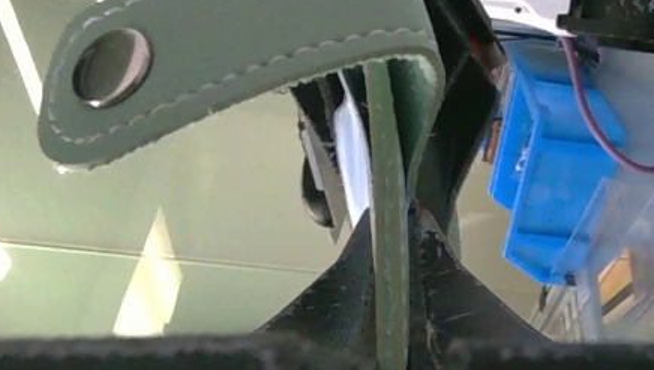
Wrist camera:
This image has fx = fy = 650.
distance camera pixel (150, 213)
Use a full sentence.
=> Pixel (150, 213) has a depth from the camera of 171.7cm.
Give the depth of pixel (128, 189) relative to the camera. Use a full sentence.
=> The range from the camera to pixel (128, 189) is 165.7cm.
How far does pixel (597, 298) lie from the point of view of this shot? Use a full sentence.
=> In this image, the depth of pixel (597, 298) is roughly 75.1cm.
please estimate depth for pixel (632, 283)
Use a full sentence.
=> From where the picture was taken, pixel (632, 283) is about 66.6cm away.
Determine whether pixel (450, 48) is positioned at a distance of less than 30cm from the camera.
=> Yes
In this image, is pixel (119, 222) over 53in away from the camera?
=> Yes
